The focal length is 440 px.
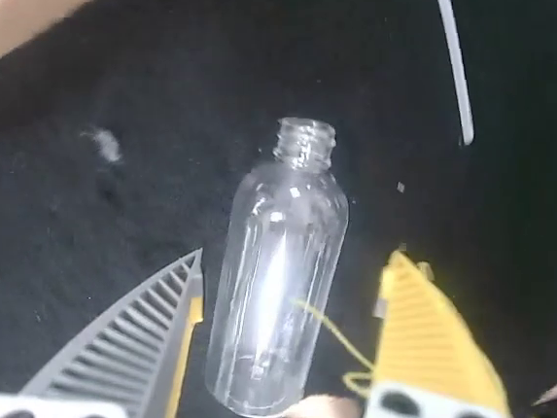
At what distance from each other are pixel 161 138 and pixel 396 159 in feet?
0.301

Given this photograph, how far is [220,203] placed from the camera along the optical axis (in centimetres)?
18.0

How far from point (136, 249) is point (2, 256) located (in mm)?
59

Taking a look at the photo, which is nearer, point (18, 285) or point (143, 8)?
point (143, 8)

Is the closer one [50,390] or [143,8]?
[50,390]

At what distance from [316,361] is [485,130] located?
0.125 m

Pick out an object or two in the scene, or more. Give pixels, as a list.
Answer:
- clear open bottle (281, 282)

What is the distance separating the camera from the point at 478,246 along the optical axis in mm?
191

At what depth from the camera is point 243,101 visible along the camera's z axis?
0.543ft

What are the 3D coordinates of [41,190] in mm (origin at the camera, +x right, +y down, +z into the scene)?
(-96, -8, 176)

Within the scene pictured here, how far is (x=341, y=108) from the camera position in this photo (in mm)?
168

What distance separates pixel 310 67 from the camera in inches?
6.37

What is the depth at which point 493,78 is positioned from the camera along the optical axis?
166 millimetres

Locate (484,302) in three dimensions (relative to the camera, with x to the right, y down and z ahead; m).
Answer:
(0.090, 0.041, 0.202)

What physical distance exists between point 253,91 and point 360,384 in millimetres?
147

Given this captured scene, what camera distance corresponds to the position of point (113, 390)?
80mm

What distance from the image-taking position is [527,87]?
0.548 ft

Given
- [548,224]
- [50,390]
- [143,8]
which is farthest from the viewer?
[548,224]
